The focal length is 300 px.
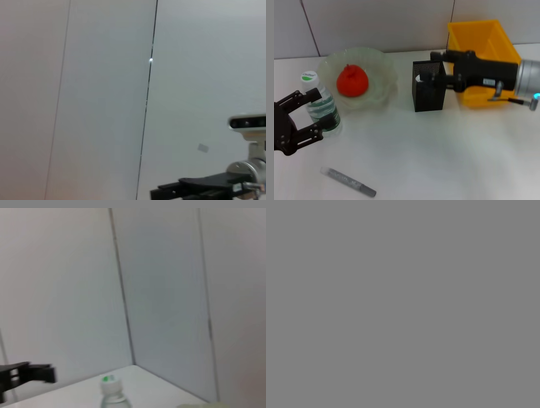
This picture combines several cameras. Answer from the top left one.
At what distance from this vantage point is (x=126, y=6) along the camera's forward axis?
2.792 ft

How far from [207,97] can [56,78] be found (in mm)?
472

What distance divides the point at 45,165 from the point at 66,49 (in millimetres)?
245

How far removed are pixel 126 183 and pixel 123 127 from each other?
0.572 ft

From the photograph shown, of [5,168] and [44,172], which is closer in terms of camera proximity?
[5,168]

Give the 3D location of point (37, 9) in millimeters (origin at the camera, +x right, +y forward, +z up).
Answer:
(-180, 576, 172)

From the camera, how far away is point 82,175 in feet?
2.318

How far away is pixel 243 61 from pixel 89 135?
0.490 metres

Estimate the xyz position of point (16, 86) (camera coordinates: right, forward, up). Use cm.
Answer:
(-20.7, 54.0, 2.5)

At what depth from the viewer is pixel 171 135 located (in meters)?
0.927

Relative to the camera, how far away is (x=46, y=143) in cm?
60.4

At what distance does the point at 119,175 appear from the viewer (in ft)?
2.806

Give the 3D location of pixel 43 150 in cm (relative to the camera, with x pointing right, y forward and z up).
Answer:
(-17.8, 59.8, -10.1)

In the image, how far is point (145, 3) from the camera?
944 mm

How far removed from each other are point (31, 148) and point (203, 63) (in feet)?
1.883

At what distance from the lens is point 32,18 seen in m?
0.565

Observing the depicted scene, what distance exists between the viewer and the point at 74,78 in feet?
2.190

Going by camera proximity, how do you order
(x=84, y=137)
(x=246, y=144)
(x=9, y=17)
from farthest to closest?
(x=246, y=144) → (x=84, y=137) → (x=9, y=17)

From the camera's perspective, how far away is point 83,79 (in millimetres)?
696

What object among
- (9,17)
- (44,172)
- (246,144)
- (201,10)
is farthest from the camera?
(201,10)

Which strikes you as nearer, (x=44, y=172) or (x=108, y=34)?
(x=44, y=172)

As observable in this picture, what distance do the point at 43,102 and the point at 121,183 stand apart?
0.386 meters

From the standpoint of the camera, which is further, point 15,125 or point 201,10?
point 201,10
